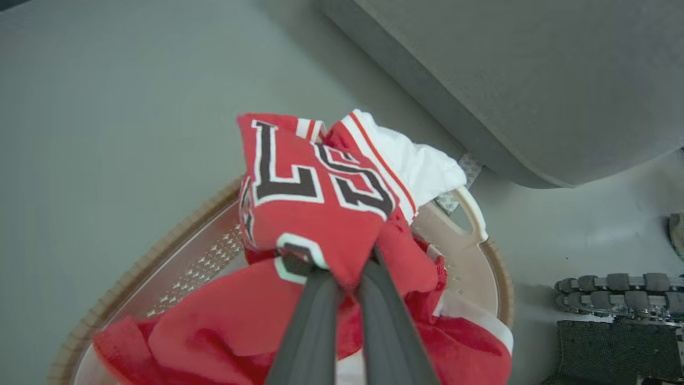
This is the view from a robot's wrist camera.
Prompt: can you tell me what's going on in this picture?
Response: a gripper is holding a red piece of clothing with black and white lettering over a laundry basket, with a grey piece of furniture nearby.

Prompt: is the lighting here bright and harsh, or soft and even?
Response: fairly soft and even

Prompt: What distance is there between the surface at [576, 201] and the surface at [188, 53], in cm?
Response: The surface at [576, 201] and the surface at [188, 53] are 73.0 cm apart.

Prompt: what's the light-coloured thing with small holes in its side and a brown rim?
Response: a laundry basket

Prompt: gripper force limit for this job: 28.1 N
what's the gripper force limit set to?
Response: the gripper force limit is 28.1 N.

